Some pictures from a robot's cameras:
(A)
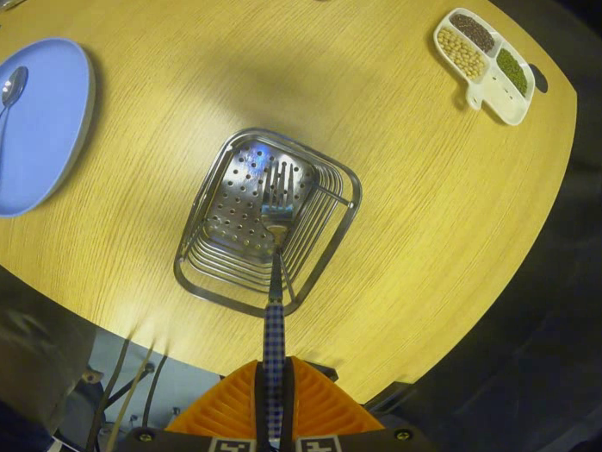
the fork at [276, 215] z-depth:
23.6cm
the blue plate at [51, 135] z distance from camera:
17.2cm
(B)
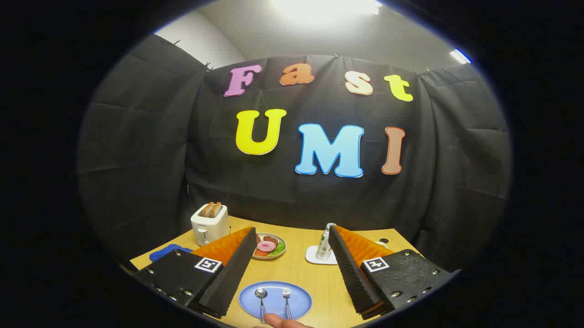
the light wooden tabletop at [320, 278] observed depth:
38.2cm
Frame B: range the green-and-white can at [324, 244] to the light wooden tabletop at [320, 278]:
15.8cm
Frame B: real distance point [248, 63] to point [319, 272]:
148.1cm
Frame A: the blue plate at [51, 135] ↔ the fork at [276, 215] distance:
23.7cm
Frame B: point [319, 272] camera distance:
41.8cm
